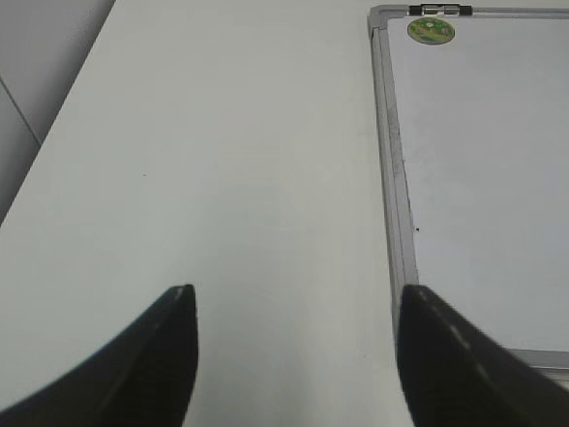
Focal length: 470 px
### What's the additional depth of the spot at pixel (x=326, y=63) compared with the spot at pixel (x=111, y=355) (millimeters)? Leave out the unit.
470

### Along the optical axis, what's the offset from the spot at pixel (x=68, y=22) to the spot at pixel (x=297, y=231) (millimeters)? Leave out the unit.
-148

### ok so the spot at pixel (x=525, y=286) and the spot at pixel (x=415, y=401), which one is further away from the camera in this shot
spot at pixel (x=525, y=286)

